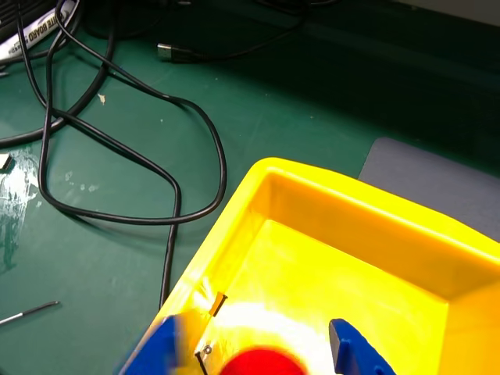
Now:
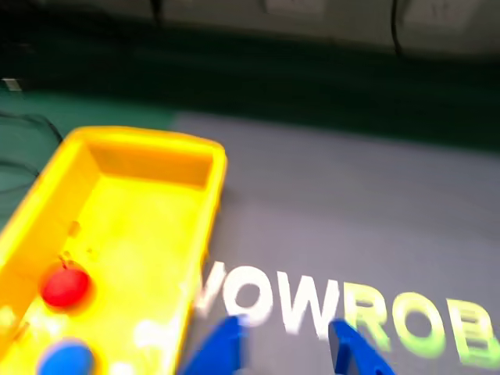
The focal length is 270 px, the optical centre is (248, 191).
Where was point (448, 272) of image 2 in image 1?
out of view
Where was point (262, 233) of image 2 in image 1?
out of view
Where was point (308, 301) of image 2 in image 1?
out of view
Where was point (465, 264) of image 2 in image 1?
out of view
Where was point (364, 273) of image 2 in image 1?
out of view
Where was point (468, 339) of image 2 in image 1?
out of view
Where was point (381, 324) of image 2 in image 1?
out of view
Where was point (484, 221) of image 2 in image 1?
out of view
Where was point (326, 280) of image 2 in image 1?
out of view
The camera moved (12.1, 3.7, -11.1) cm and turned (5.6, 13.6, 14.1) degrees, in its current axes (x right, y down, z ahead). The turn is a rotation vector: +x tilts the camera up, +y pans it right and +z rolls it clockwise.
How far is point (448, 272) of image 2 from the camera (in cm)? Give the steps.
Same point in image 1: out of view, so can't triangulate
Depth ≈ 25.3 cm
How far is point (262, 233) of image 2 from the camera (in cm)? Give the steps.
Same point in image 1: out of view, so can't triangulate
Depth ≈ 28.1 cm
